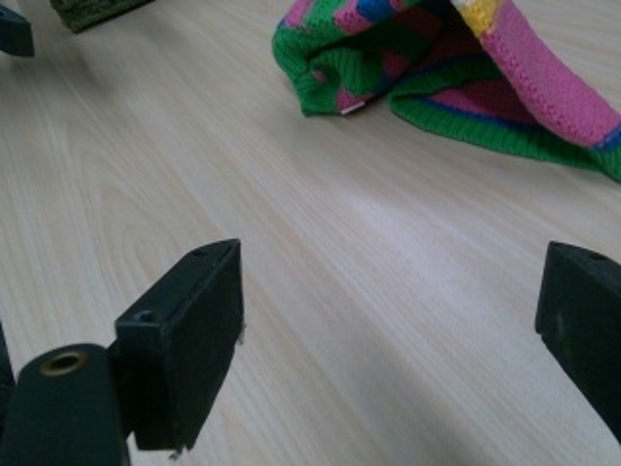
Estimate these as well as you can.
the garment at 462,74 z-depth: 23.9 centimeters
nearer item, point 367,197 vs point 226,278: point 226,278
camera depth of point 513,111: 22.0 centimeters
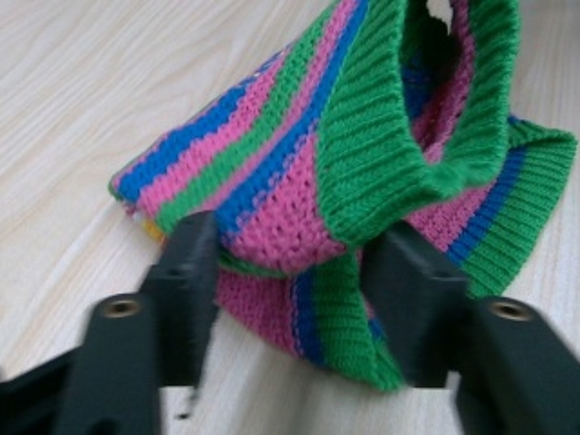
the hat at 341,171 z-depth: 8.8 centimeters
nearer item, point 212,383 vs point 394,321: point 394,321
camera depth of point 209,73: 22.5 centimeters
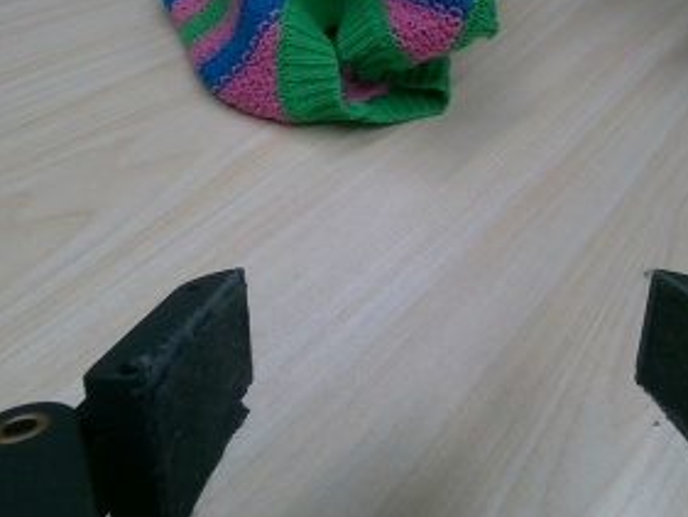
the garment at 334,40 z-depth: 20.8 centimeters
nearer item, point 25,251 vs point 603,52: point 25,251
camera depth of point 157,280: 16.8 centimeters
